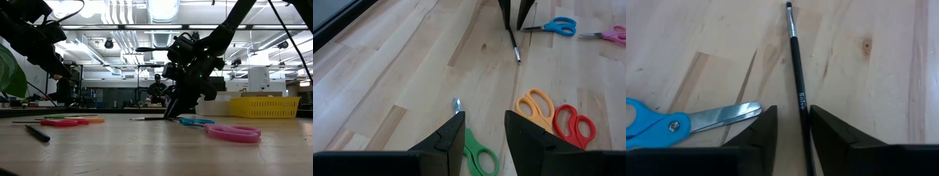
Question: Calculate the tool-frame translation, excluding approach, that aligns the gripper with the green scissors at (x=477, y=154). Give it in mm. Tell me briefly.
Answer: Move 3 mm left and 88 mm down.

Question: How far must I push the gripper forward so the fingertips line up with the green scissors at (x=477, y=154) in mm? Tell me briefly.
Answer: Looks like 62 mm.

